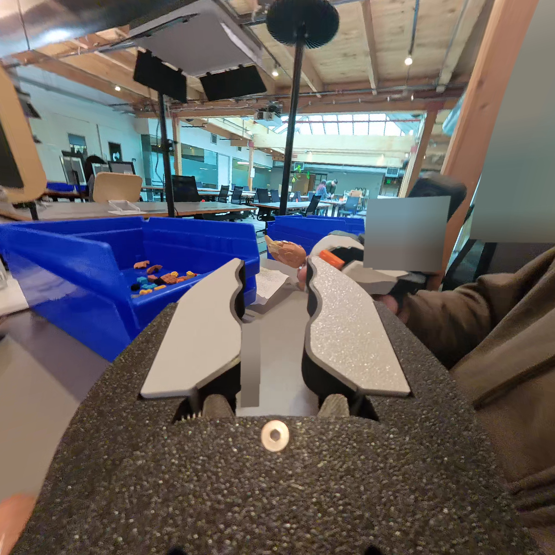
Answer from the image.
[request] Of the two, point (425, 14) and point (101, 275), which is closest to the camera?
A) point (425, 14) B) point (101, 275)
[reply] B)
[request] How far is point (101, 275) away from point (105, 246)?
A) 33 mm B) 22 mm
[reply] A)
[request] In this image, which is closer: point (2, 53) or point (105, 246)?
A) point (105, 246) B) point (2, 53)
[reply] A)
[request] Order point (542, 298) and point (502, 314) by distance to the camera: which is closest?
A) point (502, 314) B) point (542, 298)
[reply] B)
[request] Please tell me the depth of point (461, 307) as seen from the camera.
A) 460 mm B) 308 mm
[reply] B)
